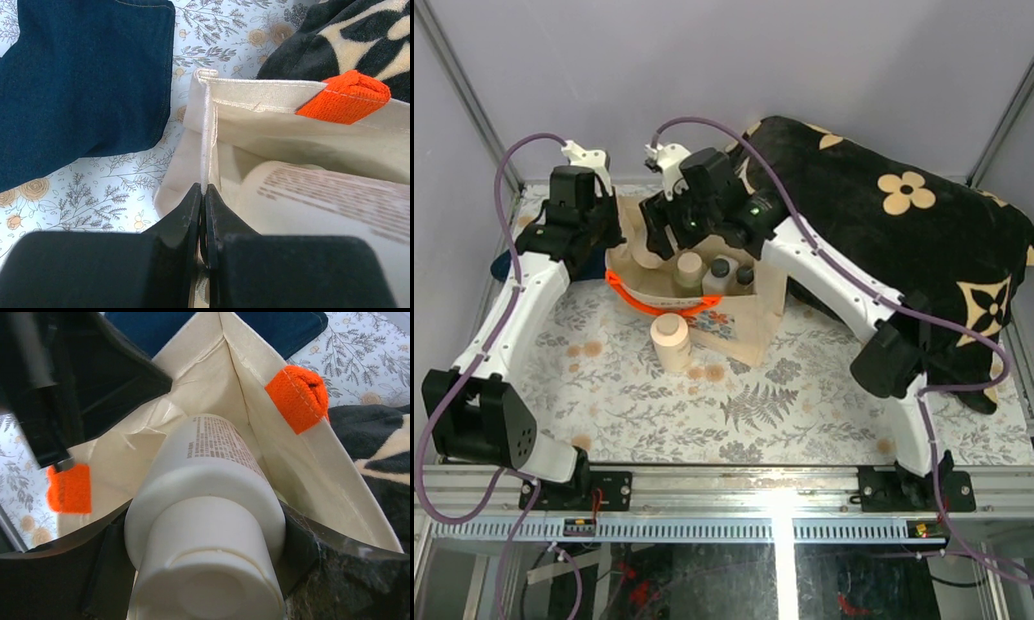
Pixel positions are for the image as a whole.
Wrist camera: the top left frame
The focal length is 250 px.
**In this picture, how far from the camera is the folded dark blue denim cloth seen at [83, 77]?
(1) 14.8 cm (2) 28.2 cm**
(2) 28.2 cm

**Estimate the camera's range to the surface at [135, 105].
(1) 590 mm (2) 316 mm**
(2) 316 mm

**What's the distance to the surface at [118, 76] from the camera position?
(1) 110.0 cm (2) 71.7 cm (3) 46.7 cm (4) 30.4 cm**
(4) 30.4 cm

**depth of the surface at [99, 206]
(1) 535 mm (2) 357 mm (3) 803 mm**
(2) 357 mm

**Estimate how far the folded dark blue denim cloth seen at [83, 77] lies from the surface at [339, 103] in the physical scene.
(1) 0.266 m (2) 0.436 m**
(1) 0.266 m

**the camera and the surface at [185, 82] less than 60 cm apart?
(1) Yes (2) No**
(1) Yes

